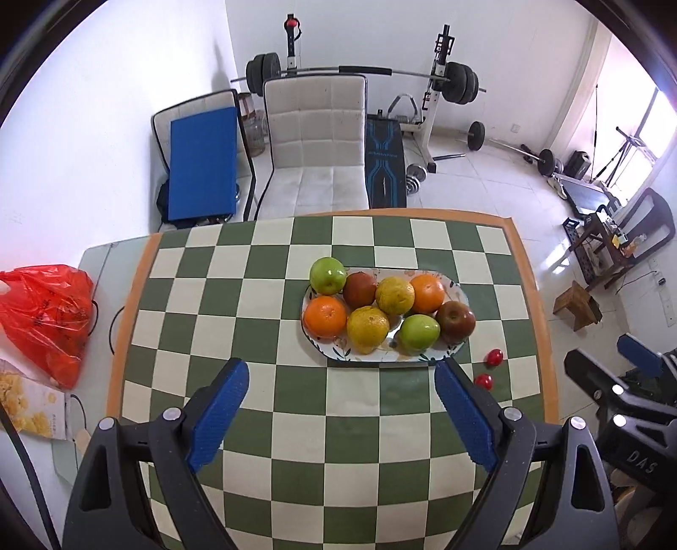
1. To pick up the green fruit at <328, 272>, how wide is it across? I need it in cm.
5.4 centimeters
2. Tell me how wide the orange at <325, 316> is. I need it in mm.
63 millimeters
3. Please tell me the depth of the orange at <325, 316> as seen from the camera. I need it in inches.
14.3 inches
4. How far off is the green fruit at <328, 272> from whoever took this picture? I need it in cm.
37.5 centimeters
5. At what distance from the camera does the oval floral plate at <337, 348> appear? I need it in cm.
38.7 centimeters
